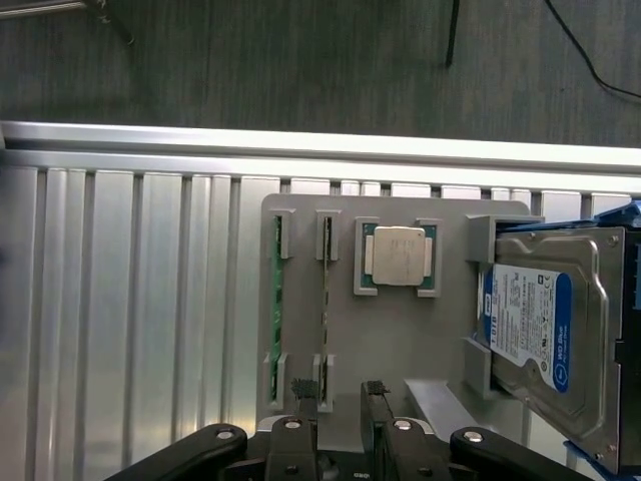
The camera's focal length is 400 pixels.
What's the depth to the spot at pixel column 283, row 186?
The estimated depth of the spot at pixel column 283, row 186 from the camera is 12.5 inches.
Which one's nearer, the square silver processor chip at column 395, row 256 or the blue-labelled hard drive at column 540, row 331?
Depth-wise, of the square silver processor chip at column 395, row 256 and the blue-labelled hard drive at column 540, row 331, the nearer is the blue-labelled hard drive.
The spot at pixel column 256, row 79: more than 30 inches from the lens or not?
yes
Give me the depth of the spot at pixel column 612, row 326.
The depth at the spot at pixel column 612, row 326 is 6.3 inches.
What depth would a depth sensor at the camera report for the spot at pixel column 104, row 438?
From the viewpoint of this photo, the spot at pixel column 104, row 438 is 12.4 inches away.
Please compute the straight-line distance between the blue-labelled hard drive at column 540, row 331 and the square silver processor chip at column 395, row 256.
The vector from the blue-labelled hard drive at column 540, row 331 to the square silver processor chip at column 395, row 256 has a length of 4.3 inches.
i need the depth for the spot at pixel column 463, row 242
The spot at pixel column 463, row 242 appears at a camera distance of 12.0 inches.
